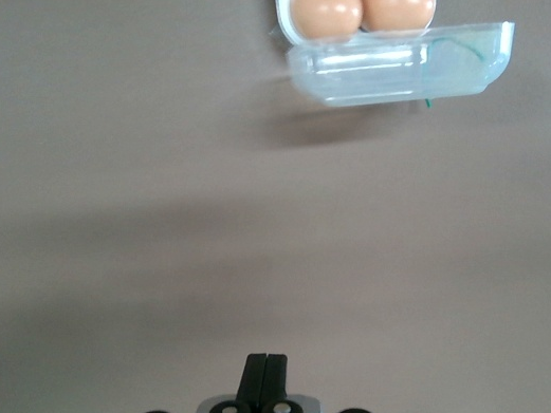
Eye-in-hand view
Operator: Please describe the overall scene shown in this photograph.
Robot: A clear container holding brown eggs rests near the top edge of a plain greyish-brown surface, and only part of it is in view. The tips of a black gripper appear at the bottom edge. Most of the surface between them is empty apart from soft shadows.
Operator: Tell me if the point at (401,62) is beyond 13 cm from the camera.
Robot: Yes
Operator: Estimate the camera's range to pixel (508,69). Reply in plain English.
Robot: Estimated at 31.7 cm.
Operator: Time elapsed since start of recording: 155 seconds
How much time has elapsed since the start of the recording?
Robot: 155 seconds
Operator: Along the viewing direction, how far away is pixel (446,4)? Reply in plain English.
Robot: About 30.2 cm.
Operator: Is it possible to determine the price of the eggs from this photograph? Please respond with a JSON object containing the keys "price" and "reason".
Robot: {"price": null, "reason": "The price of the eggs cannot be determined from the photograph."}
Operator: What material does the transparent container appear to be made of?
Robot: Clear plastic
